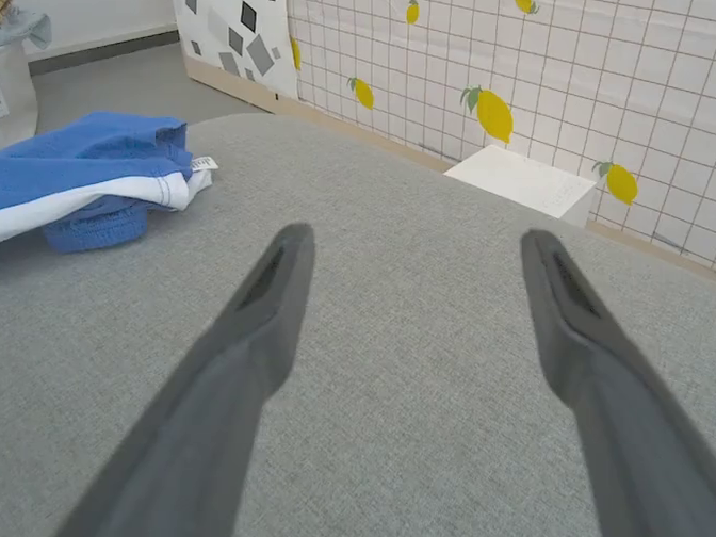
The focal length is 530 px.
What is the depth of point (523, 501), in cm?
22.2
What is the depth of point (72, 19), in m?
1.761
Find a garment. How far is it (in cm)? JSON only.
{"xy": [37, 190], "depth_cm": 34.1}
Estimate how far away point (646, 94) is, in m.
0.792
